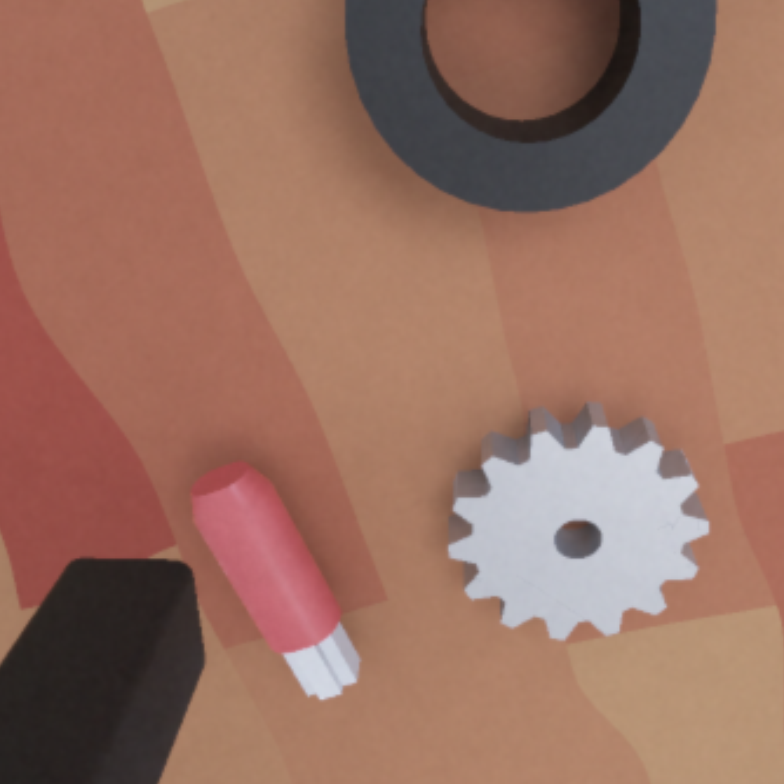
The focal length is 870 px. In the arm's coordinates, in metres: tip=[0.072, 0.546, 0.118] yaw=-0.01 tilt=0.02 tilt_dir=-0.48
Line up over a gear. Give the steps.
Gear: pixel (569, 489)
Where the gripper would land: (522, 268)
Offset right in the image: about 0.010 m
Offset up in the image: about -0.042 m
Image right, in the arm's axes = (cos(yaw), sin(yaw)) = (cos(-0.01), sin(-0.01)) = (1.000, -0.010)
Image up, in the arm's axes = (-sin(yaw), cos(yaw)) = (0.010, 1.000)
Move = offset right * image right + offset up * image up = 0.010 * (1.000, -0.010) + (-0.042) * (0.010, 1.000) = (0.010, -0.042) m
Target = tip + move = (0.072, 0.546) + (0.010, -0.042) = (0.082, 0.504) m
Distance to move = sqrt(0.010^2 + (-0.042)^2) = 0.043 m
Lined up before the move (within 0.02 m)? 0.043 >= 0.02, so no
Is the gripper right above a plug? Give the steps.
Plug: pixel (275, 576)
Where the gripper would land: (522, 268)
Offset right in the image: about -0.047 m
Offset up in the image: about -0.060 m
Image right, in the arm's axes = (cos(yaw), sin(yaw)) = (cos(-0.01), sin(-0.01)) = (1.000, -0.010)
Image up, in the arm's axes = (-sin(yaw), cos(yaw)) = (0.010, 1.000)
Move = offset right * image right + offset up * image up = -0.047 * (1.000, -0.010) + (-0.060) * (0.010, 1.000) = (-0.048, -0.060) m
Target = tip + move = (0.072, 0.546) + (-0.048, -0.060) = (0.024, 0.486) m
Distance to move = sqrt((-0.048)^2 + (-0.060)^2) = 0.077 m
Lined up (within 0.02 m)? 0.077 >= 0.02, so no
